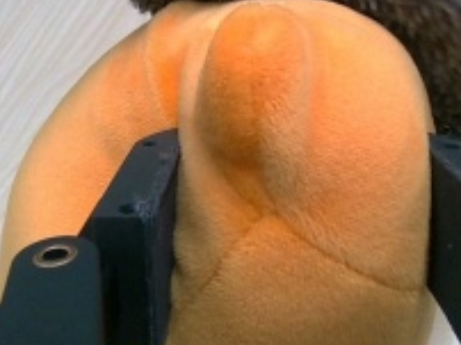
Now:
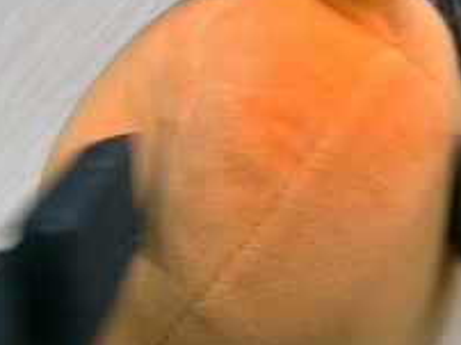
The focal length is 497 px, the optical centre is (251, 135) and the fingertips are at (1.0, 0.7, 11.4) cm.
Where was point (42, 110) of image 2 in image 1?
[25, 103]
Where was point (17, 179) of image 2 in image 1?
[7, 171]
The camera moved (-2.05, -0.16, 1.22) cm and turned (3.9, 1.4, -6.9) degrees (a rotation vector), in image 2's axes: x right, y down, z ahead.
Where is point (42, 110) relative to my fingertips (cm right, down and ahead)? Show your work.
Match in image 1: (25, 103)
Lens distortion: small
Corrected for the turn = (25, 103) rotated by (-3.9, -1.4, 6.9) degrees = (15, 109)
Disparity in x = 15 - 42 = -27 px
Pixels from centre = 15 - 251 = -236 px
Depth = (focal length * move right - pixels from centre * move ahead) / disparity = (497 * (-2.05) - (-236) * 1.22) / (-27) = (-1018.85 - (-287.92)) / (-27) = -730.93 / (-27) = 27.1 cm
Right of the camera = (x - centre x) * depth / focal length = (42 - 251) * 27.1 / 497 = -11.4 cm
Down from the camera = (y - centre y) * depth / focal length = (110 - 135) * 27.1 / 497 = -1.4 cm
From the fingertips = (right, down, depth) - fingertips = (-11.4, -1.4, 27.1) - (1.0, 0.7, 11.4) = (-12.4, -2.1, 15.7) cm
Would closing now pinch that exact spot? no
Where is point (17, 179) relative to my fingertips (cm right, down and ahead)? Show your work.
Match in image 1: (7, 171)
Lens distortion: small
Corrected for the turn = (7, 171) rotated by (-3.9, -1.4, 6.9) degrees = (-14, 175)
Disparity in x = -14 - 17 = -31 px
Pixels from centre = -14 - 251 = -265 px
Depth = (focal length * move right - pixels from centre * move ahead) / disparity = (497 * (-2.05) - (-265) * 1.22) / (-31) = (-1018.85 - (-323.3)) / (-31) = -695.55 / (-31) = 22.4 cm
Right of the camera = (x - centre x) * depth / focal length = (17 - 251) * 22.4 / 497 = -10.5 cm
Down from the camera = (y - centre y) * depth / focal length = (179 - 135) * 22.4 / 497 = 2.0 cm
From the fingertips = (right, down, depth) - fingertips = (-10.5, 2.0, 22.4) - (1.0, 0.7, 11.4) = (-11.5, 1.3, 11.0) cm
Would closing now pinch that exact spot? no
